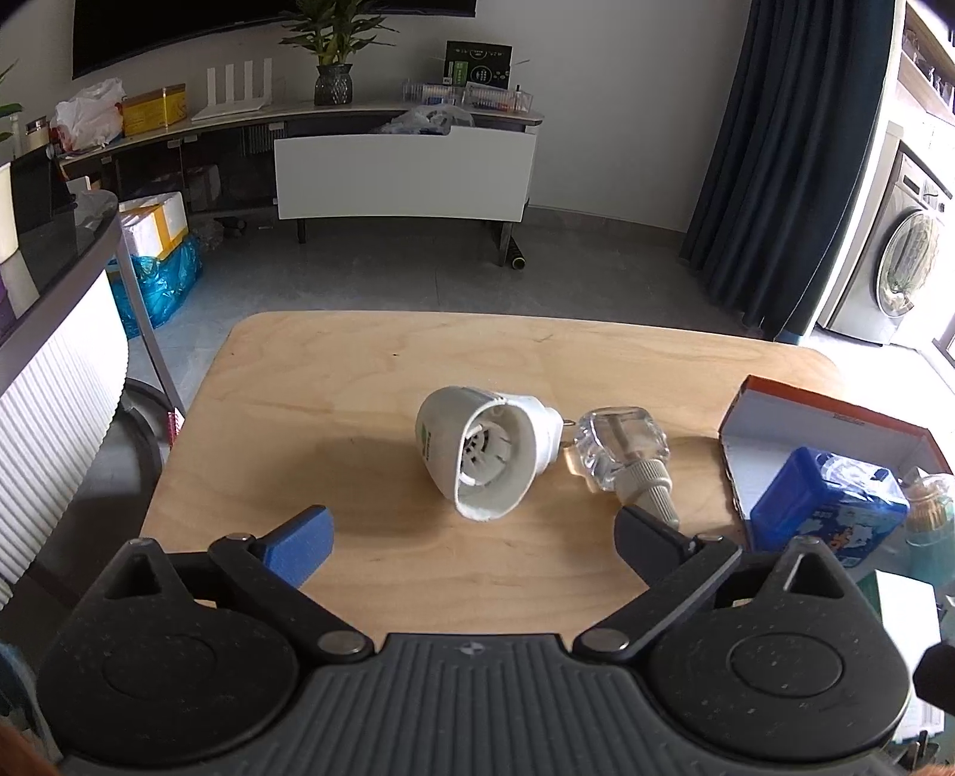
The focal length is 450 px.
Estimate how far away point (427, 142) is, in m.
0.848
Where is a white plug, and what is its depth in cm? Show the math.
Pixel: (485, 446)
Endpoints: (476, 519), (493, 392)
Size in the image = √((493 − 476)² + (519 − 392)²) = 128 px
Physical size ≈ 5.4 cm
Distance = focal length × physical size / size in the image = 450 × 5.4 / 128 = 19.0 cm
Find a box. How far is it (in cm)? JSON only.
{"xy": [482, 63], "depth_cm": 100.5}
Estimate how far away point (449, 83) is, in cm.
105.1
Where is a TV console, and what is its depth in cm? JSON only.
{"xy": [303, 160], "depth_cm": 82.9}
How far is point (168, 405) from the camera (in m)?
0.675
